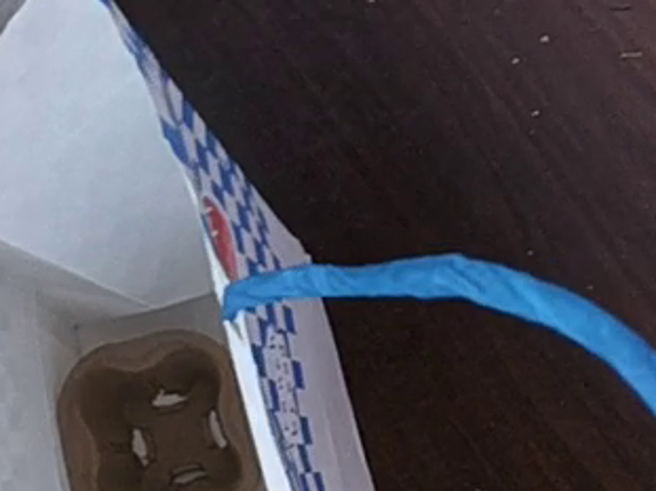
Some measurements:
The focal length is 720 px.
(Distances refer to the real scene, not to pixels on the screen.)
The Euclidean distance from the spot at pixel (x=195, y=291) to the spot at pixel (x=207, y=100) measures 14.1 cm.
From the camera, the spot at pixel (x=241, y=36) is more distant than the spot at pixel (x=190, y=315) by 7.3 cm.
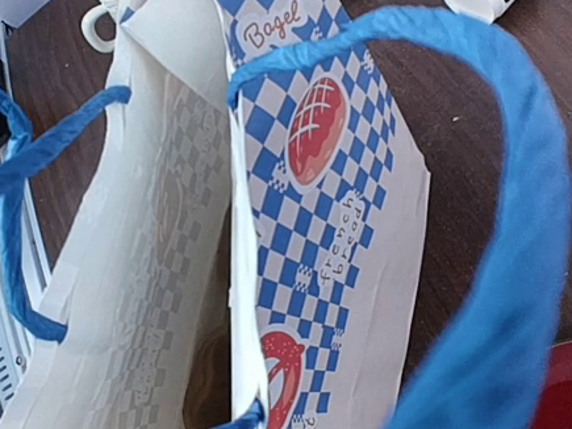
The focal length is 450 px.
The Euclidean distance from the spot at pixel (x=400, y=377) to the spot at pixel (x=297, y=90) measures 22.6 cm.
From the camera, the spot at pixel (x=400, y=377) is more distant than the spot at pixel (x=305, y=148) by 11.3 cm.
